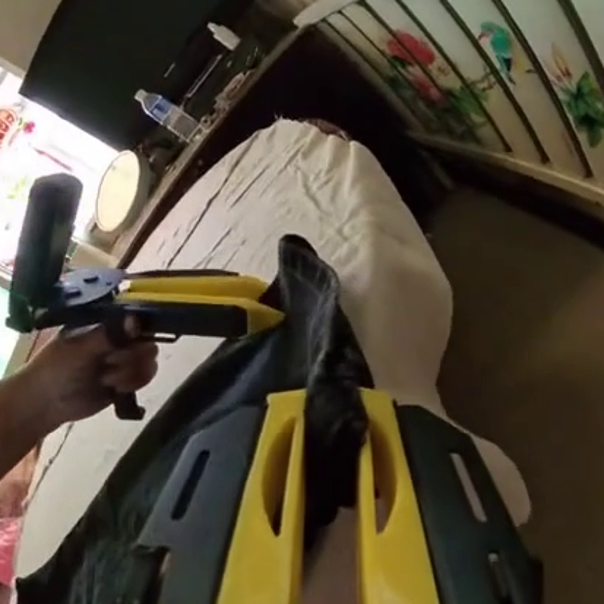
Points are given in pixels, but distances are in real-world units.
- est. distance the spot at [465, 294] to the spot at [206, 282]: 3.8 ft.
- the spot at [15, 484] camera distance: 5.7 ft.
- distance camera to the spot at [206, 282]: 1.0 ft.
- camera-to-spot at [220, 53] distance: 4.6 ft.
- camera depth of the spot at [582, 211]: 2.8 ft.
